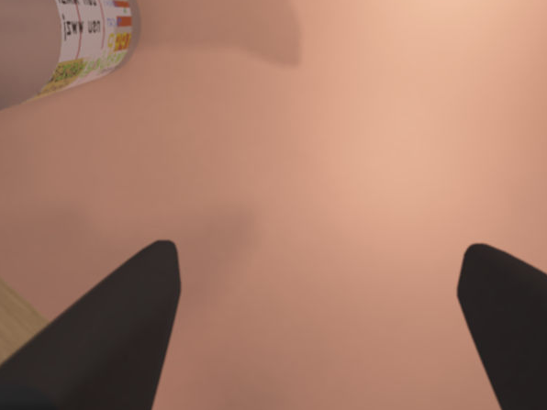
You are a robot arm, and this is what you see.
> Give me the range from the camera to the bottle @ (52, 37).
13.9 cm.
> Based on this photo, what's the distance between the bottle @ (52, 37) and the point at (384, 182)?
~18.5 cm
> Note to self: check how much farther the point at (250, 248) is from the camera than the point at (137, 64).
Around 4.4 cm deeper.
